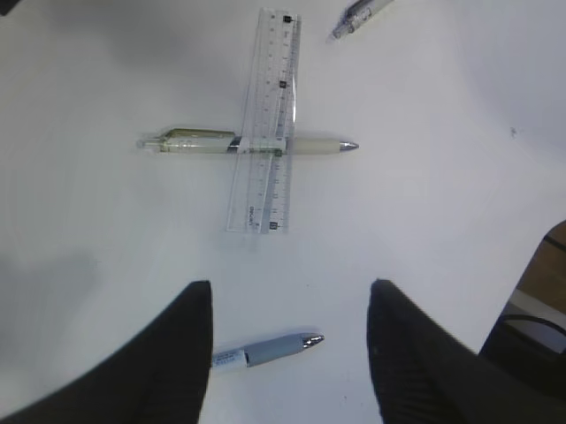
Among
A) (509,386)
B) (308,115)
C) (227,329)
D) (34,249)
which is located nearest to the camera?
(509,386)

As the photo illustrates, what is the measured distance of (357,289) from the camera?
0.317 metres

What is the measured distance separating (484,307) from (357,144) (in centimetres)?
16.4

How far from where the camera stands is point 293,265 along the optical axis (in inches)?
12.01

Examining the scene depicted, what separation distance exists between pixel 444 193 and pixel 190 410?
0.942 feet

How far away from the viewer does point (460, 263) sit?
34.0cm

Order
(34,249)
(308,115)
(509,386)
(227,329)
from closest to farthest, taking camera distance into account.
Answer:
(509,386) < (34,249) < (227,329) < (308,115)

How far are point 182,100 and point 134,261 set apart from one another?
4.36 inches

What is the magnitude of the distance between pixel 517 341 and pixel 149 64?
2.047ft

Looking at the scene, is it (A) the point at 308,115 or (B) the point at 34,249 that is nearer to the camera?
(B) the point at 34,249

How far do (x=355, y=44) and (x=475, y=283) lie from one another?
207 millimetres

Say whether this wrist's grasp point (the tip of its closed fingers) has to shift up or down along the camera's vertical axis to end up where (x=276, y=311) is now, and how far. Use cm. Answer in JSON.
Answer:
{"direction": "down", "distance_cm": 4.7}

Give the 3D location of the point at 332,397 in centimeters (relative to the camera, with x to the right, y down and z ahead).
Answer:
(3.5, 14.0, 30.8)

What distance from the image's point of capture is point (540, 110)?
0.367m

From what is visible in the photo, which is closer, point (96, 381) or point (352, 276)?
point (96, 381)

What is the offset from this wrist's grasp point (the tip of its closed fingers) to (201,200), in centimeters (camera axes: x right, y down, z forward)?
(-5.7, -3.0, 17.1)

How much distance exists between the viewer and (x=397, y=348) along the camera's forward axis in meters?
0.094

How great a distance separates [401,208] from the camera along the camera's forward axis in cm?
32.9

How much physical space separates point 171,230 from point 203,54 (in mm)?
121

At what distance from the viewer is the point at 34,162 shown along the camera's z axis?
26.7 cm

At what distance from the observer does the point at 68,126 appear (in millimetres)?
274

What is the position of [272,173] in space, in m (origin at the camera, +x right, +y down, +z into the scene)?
(-0.007, -0.017, 0.304)

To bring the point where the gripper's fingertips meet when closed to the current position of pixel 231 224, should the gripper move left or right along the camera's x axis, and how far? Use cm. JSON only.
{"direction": "left", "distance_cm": 3.8}

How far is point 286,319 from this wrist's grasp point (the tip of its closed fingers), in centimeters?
18.9

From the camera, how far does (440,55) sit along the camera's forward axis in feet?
1.130

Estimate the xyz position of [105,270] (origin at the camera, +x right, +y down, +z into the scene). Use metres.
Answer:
(-0.111, 0.046, 0.274)
